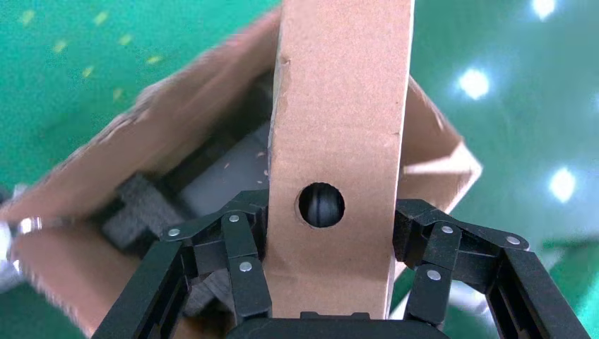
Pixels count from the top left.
camera-nearest of the surface at column 136, row 46 and the surface at column 101, row 241: surface at column 101, row 241
distance from the surface at column 107, row 203 to the surface at column 104, row 68 (m): 0.219
point-to-point distance the surface at column 499, row 57–the surface at column 467, row 42 (m): 0.079
